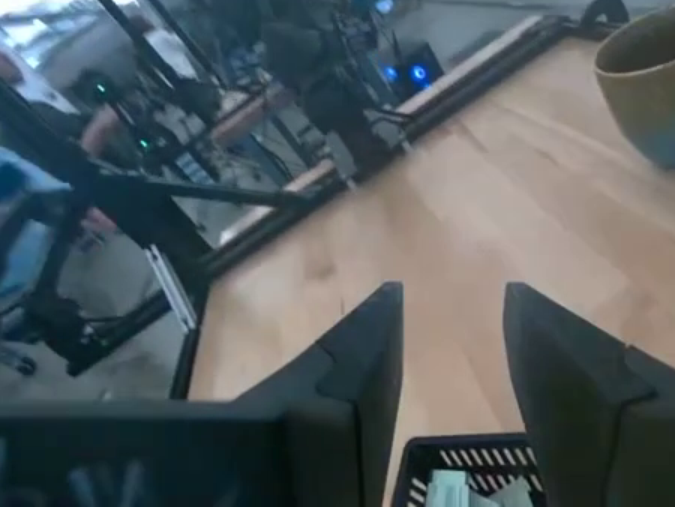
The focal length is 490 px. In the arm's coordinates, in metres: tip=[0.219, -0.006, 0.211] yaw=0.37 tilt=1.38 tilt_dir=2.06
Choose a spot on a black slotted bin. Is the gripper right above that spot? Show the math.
Black slotted bin: at (492, 456)
Where the gripper would land: below the image
Gap right in the image ~ -0.060 m
Gap up in the image ~ 0.083 m
Image right, in the arm's axes = (cos(yaw), sin(yaw)) = (cos(0.37), sin(0.37)) = (0.932, 0.362)
Image up, in the arm's axes = (-sin(yaw), cos(yaw)) = (-0.362, 0.932)
Move = gap right * image right + gap up * image up = -0.060 * (0.932, 0.362) + 0.083 * (-0.362, 0.932) = (-0.086, 0.056) m
New position = tip + move = (0.219, -0.006) + (-0.086, 0.056) = (0.133, 0.050) m
Length of the move = sqrt((-0.086)**2 + 0.056**2) = 0.103 m
Lined up (within 0.02 m)? 0.103 >= 0.02, so no
